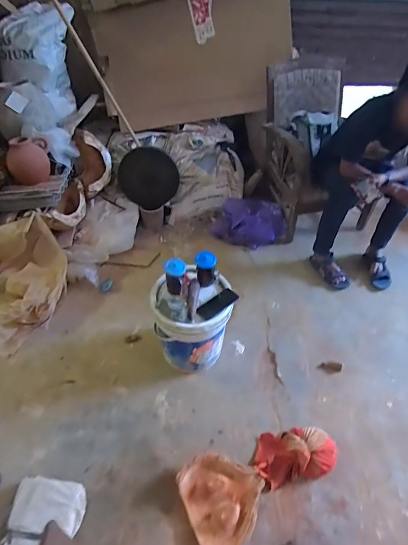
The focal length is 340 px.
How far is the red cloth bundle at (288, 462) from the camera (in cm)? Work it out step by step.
Endpoints: (250, 465), (335, 443)
Physical size ≈ 30.5 cm
Size in the image = √((335 − 250)² + (465 − 443)²) = 88 px
Distance = focal length × physical size ÷ size in the image = 340 × 30.5 ÷ 88 = 117.8 cm
